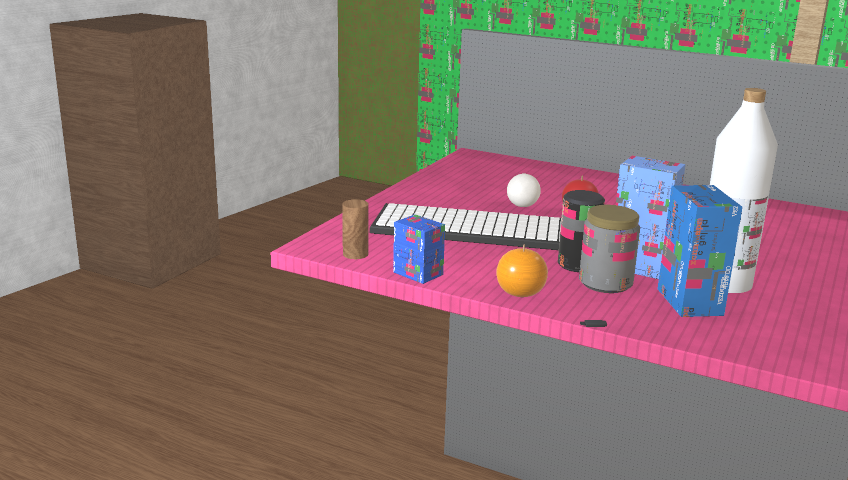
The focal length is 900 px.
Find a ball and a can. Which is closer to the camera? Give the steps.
Ball: at (523, 190), depth ~ 171.0 cm
Can: at (575, 226), depth ~ 143.1 cm
Comparison: 143.1 < 171.0
Closer: can
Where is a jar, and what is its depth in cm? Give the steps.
Location: (609, 248)
Opposite edges: (605, 292), (614, 205)
Span in pixels = sqrt((614 - 605)**2 + (292 - 205)**2) = 87 px
Physical span ~ 13.6 cm
Depth = focal length * physical span / span in pixels = 900 * 13.6 / 87 = 140.7 cm
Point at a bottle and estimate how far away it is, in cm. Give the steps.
Location: (746, 179)
Opposite edges: (710, 184), (768, 194)
Span in pixels = sqrt((768 - 710)**2 + (194 - 184)**2) = 59 px
Physical span ~ 8.5 cm
Depth = focal length * physical span / span in pixels = 900 * 8.5 / 59 = 129.7 cm
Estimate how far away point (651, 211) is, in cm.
141.3
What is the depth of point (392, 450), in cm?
246.7
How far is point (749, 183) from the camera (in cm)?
133.5
